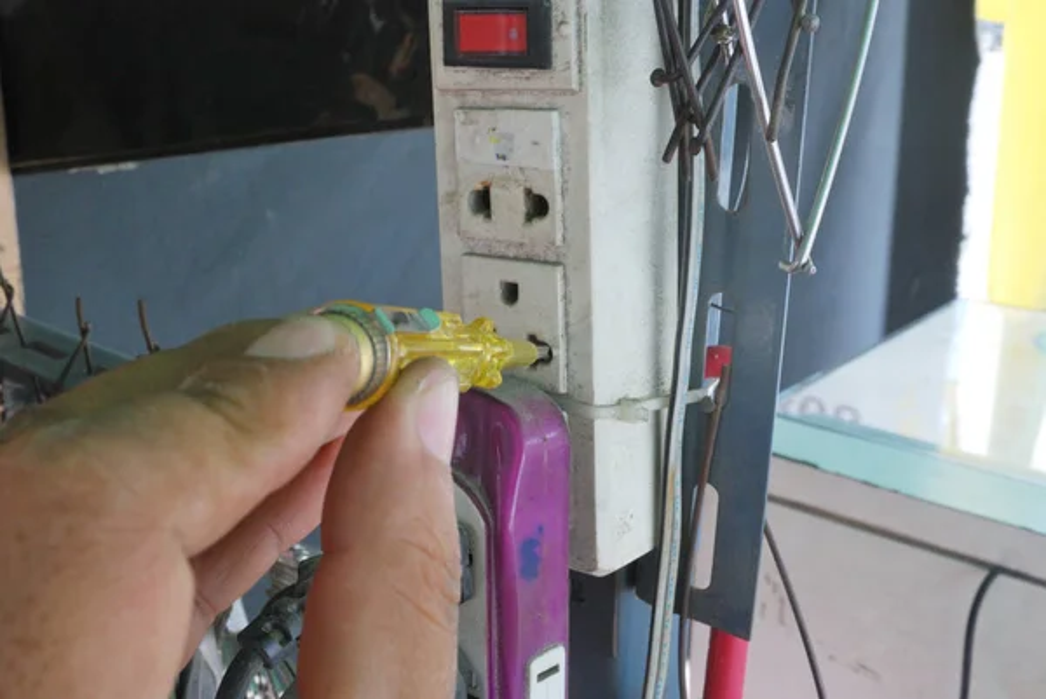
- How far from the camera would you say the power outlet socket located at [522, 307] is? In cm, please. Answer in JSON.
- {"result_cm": 41.4}
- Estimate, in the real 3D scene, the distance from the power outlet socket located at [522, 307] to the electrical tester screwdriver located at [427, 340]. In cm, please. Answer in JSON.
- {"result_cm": 4.4}
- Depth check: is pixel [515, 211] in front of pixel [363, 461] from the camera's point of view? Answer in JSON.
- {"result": false}
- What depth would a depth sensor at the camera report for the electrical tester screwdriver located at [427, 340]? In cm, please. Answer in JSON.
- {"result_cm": 37.7}
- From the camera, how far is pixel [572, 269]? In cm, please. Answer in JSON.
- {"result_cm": 40.1}
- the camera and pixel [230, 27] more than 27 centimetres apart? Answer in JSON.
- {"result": true}
